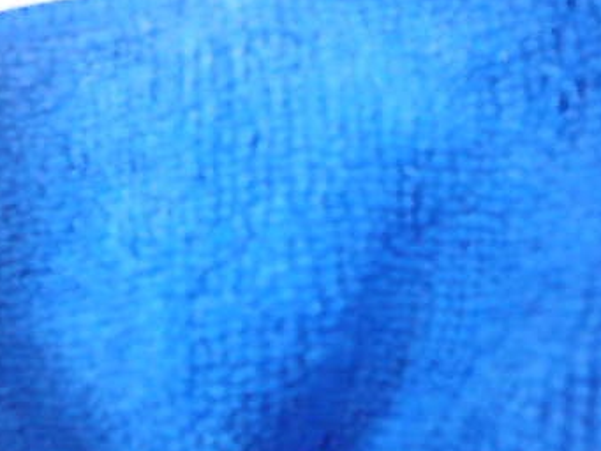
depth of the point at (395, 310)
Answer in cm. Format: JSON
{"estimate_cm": 9.2}
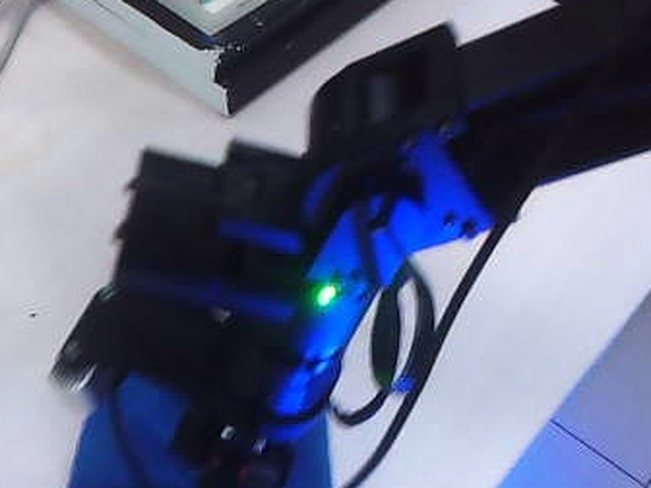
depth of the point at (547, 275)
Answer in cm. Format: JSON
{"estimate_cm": 63.4}
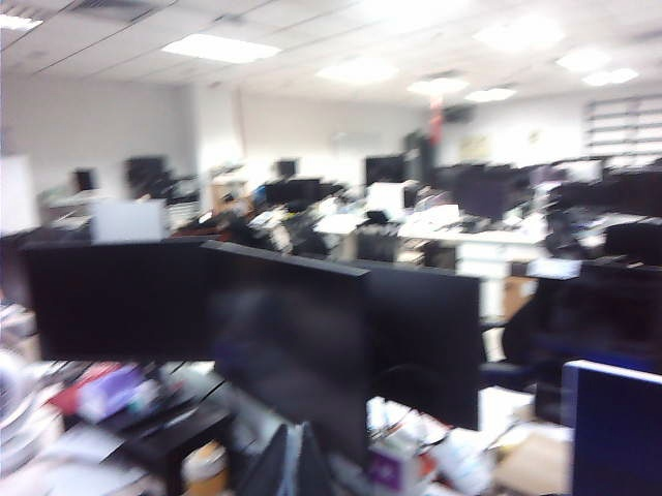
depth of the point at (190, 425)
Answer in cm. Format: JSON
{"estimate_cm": 117.6}
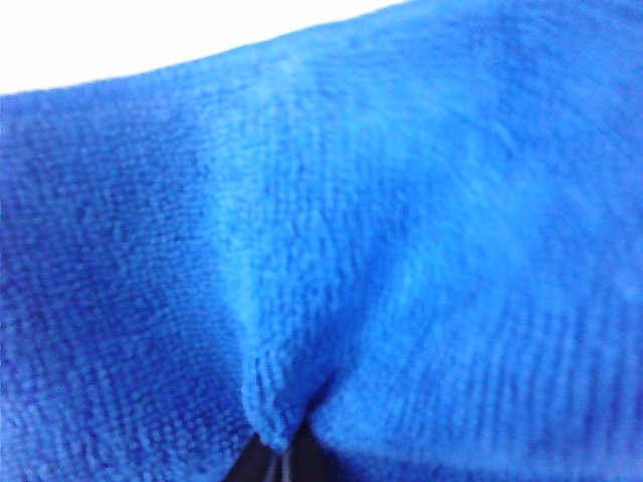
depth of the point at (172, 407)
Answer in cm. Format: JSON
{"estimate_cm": 9.4}
